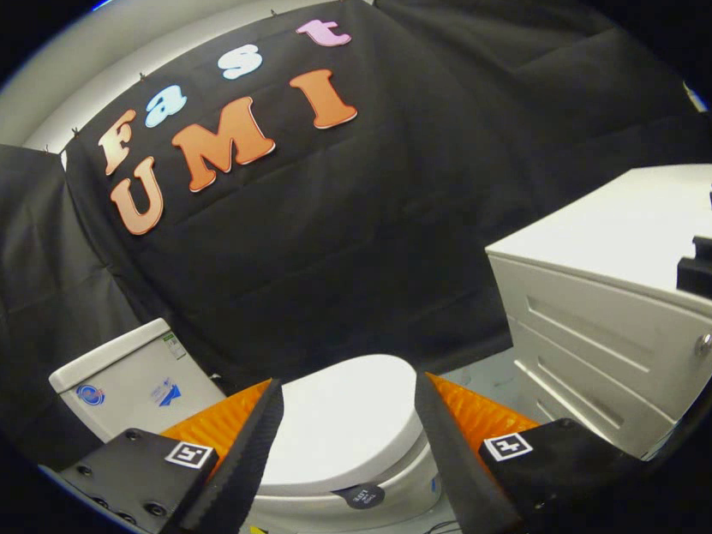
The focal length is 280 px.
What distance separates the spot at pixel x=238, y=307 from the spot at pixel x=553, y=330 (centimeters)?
111.0cm
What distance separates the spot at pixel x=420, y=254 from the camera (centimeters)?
102.6cm
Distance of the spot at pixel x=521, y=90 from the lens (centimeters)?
66.8cm
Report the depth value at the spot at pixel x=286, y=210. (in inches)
39.7in
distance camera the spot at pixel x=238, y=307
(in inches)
43.3in
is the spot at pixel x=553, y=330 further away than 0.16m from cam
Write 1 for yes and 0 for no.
1
